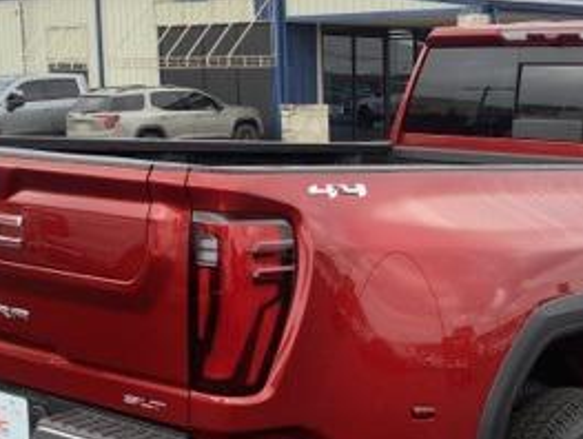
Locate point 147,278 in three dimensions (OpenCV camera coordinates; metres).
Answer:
(-0.33, 0.14, 2.84)

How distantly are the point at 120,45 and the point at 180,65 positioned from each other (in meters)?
2.68

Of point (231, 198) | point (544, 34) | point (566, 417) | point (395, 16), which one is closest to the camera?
point (231, 198)

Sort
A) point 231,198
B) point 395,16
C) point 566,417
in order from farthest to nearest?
point 395,16 > point 566,417 > point 231,198

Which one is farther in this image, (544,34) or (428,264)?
(544,34)

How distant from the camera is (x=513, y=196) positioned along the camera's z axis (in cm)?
322

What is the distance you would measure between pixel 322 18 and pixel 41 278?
92.7ft

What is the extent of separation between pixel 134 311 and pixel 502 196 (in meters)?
1.01

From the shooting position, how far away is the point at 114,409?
3016mm

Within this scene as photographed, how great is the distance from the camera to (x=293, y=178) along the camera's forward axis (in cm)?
277

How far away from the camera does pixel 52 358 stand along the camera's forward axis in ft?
10.4

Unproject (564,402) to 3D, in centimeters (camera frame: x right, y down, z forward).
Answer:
(78, 52, 337)

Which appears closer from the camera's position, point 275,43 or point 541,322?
point 541,322

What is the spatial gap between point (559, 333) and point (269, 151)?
7.03 ft

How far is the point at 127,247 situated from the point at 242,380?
42 centimetres

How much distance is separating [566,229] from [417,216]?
1.93ft

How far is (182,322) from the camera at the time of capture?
9.18ft

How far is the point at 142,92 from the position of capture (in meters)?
27.3

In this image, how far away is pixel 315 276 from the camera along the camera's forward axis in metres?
2.75

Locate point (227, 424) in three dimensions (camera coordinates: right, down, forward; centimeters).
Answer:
(-14, 46, 275)

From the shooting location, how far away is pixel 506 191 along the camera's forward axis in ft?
10.5

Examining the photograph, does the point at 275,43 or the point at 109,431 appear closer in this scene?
the point at 109,431

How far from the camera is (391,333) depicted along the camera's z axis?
2852mm
